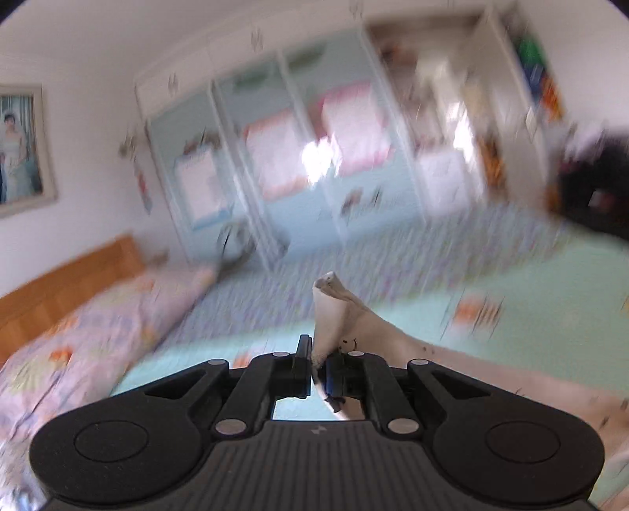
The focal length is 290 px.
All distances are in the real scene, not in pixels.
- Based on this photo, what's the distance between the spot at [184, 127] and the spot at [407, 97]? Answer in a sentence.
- In the real scene, the spot at [184, 127] and the spot at [407, 97] are separated by 1977 millimetres, point to point.
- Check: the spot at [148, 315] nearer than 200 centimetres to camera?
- Yes.
